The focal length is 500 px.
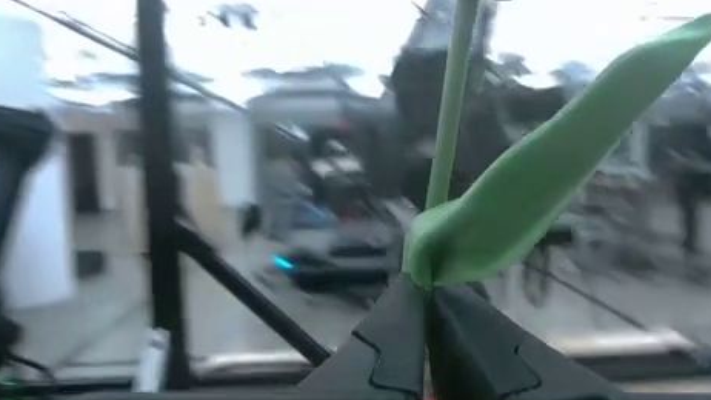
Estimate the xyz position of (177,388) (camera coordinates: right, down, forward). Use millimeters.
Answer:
(-221, 235, 628)

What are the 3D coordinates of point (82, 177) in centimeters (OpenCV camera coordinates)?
(-218.9, -17.9, 408.6)

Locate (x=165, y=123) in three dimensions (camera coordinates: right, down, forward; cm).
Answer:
(-22.4, -9.0, 59.9)

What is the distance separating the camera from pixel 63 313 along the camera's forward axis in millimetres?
3711

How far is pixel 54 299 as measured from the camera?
3713 mm

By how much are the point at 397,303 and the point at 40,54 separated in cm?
427.9

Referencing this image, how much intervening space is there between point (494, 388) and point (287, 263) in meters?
1.13

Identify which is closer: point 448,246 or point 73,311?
point 448,246

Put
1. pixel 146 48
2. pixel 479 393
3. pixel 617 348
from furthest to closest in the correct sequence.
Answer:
pixel 617 348
pixel 146 48
pixel 479 393

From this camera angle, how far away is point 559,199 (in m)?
0.11

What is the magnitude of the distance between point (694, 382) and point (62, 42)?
4163 millimetres

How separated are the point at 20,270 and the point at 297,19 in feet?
8.53

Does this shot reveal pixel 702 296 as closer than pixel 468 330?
No

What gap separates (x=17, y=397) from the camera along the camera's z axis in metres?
0.64

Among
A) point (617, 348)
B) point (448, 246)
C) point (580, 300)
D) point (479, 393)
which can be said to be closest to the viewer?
point (479, 393)

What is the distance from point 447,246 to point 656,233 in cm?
466.4

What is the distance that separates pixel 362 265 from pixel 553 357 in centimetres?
109.9

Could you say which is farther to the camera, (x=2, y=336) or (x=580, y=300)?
(x=580, y=300)

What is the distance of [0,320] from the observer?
62.4cm

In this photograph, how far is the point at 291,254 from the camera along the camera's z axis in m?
1.22

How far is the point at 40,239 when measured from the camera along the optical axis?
361.3 cm

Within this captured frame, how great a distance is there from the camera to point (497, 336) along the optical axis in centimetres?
7.3

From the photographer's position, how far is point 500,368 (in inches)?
2.51
